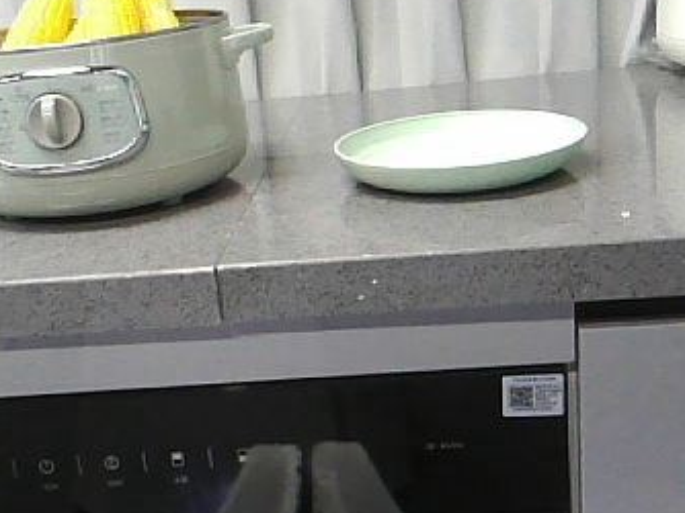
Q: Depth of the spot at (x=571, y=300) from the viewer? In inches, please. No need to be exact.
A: roughly 25in
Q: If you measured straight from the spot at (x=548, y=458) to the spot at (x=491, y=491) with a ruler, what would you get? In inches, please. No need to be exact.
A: roughly 2in
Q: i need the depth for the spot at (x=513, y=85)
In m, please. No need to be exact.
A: roughly 1.18m
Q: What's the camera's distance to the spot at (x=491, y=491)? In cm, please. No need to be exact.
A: roughly 70cm
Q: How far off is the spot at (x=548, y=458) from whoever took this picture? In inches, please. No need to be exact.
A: roughly 27in
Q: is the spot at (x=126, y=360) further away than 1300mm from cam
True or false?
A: false
